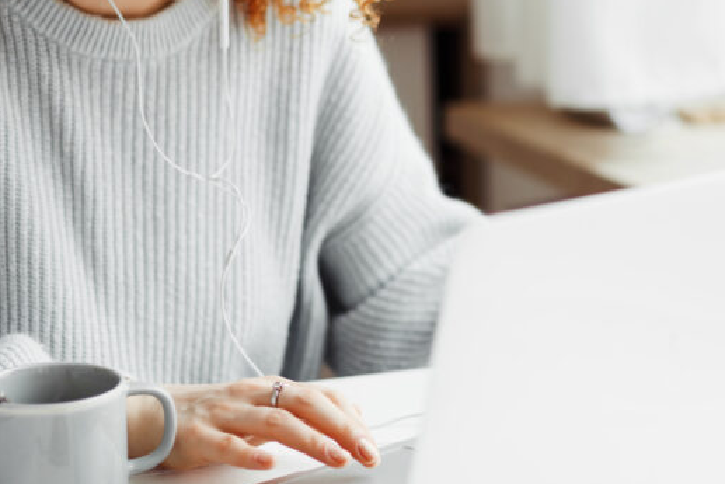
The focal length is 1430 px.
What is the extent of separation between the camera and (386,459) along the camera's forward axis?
93 cm

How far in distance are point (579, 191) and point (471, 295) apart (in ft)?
3.78

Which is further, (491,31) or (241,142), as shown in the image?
(491,31)

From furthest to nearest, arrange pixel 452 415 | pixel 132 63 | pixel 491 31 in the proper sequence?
pixel 491 31
pixel 132 63
pixel 452 415

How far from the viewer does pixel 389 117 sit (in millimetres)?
1396

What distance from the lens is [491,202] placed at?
267 centimetres

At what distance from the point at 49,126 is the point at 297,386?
43 cm

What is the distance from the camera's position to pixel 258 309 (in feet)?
4.39

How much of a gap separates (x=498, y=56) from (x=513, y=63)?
146 mm

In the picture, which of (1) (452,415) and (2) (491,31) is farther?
(2) (491,31)

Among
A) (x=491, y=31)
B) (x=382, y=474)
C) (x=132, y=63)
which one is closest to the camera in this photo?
(x=382, y=474)

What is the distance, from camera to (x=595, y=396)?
710 millimetres

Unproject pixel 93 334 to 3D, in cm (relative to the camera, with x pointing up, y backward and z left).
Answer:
(-8, -127, 23)

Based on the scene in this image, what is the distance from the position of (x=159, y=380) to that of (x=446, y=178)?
1.49 meters

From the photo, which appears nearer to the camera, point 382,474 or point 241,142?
point 382,474

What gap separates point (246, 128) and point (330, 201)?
106 millimetres

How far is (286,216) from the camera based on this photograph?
4.43 ft

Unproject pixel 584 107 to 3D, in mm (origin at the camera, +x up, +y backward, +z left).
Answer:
(183, -1927, -302)

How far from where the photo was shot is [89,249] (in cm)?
127

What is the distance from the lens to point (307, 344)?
54.7 inches

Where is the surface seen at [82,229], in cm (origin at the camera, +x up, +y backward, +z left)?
(1, -127, 25)

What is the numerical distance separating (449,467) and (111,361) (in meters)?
0.66

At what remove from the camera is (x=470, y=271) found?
0.63 m
